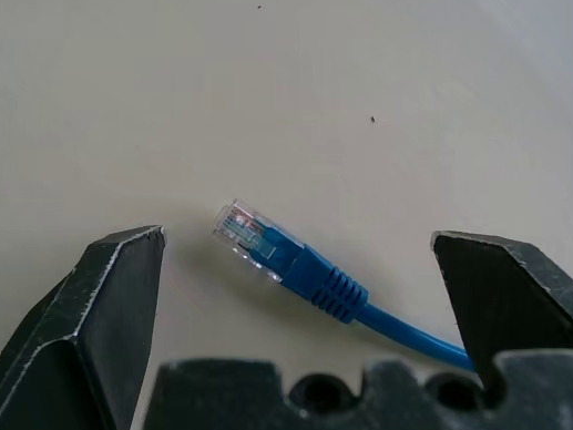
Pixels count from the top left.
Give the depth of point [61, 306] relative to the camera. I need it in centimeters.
6.1 cm
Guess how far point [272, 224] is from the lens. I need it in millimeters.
100 mm
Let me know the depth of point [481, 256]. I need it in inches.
3.3 in
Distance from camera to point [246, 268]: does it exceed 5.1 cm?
yes
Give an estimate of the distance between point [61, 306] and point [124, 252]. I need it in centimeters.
1.6 cm
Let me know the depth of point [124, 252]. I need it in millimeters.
75 mm
